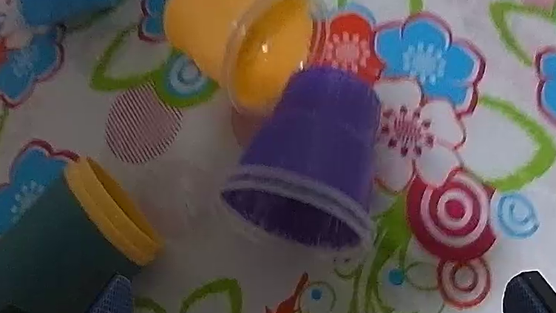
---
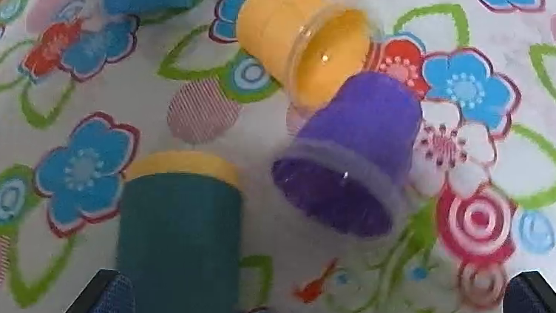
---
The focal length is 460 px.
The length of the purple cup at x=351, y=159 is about 3.6in.
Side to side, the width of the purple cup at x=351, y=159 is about 2.3in.
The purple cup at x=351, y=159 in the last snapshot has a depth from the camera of 7.8in.
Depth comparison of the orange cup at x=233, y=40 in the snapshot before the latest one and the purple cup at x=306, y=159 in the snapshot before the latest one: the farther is the orange cup.
